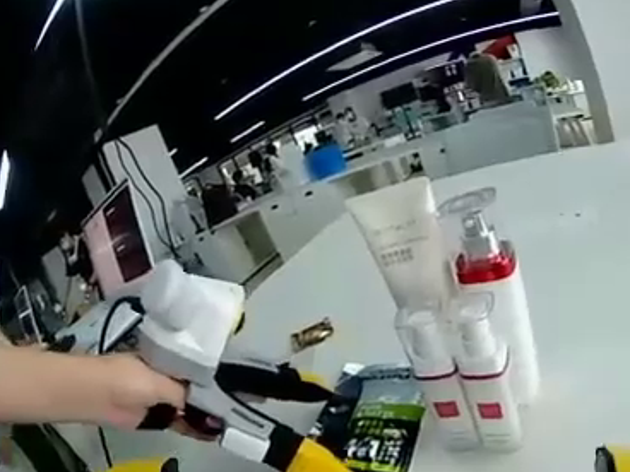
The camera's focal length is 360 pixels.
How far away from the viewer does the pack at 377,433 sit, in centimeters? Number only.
26.5
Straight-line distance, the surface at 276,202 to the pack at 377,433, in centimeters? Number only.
297.4
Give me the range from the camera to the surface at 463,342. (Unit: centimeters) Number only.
17.7
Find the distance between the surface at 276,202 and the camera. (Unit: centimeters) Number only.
317.7
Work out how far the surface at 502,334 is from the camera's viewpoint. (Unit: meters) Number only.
0.180
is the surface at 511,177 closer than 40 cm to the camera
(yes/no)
no
